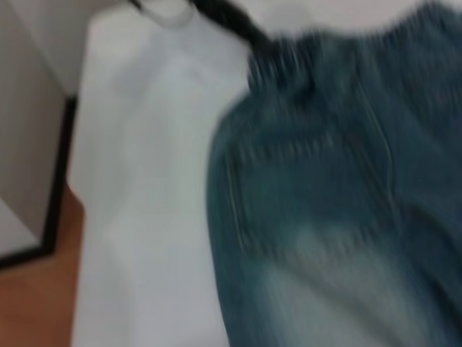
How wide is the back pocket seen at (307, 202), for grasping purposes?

4.4 in

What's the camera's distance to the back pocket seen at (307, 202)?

I'd say 16.0 in.

